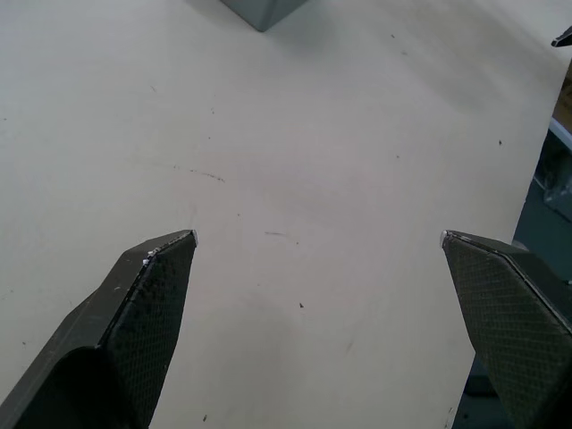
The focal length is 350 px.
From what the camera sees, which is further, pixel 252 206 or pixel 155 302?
pixel 252 206

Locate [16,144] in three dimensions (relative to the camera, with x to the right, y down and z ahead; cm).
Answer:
(-11.3, -2.8, 14.5)

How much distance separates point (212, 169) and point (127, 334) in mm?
120

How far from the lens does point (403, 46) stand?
0.960 feet

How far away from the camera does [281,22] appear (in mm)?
245

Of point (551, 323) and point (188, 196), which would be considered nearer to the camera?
point (551, 323)

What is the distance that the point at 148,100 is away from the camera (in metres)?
0.178

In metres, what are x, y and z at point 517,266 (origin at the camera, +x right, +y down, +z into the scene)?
(0.047, 0.011, 0.070)

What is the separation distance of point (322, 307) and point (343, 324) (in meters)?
0.013

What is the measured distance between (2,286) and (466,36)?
0.414m

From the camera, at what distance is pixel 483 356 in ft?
0.265

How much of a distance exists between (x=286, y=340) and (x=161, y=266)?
86 millimetres

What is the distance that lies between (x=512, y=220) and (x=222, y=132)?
0.207 metres

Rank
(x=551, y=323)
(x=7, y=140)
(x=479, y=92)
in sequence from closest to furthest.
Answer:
1. (x=551, y=323)
2. (x=7, y=140)
3. (x=479, y=92)

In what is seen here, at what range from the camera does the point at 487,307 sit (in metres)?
0.079

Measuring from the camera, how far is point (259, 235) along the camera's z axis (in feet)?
0.543

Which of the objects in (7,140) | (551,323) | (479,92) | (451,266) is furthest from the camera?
(479,92)

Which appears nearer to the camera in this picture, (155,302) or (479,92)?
(155,302)

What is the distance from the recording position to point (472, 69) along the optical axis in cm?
32.0

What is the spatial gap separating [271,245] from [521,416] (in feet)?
0.376

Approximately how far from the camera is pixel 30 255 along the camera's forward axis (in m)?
0.129

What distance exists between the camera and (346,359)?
0.153 m

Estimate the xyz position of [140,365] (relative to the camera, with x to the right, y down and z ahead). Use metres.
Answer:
(-0.027, 0.029, 0.065)
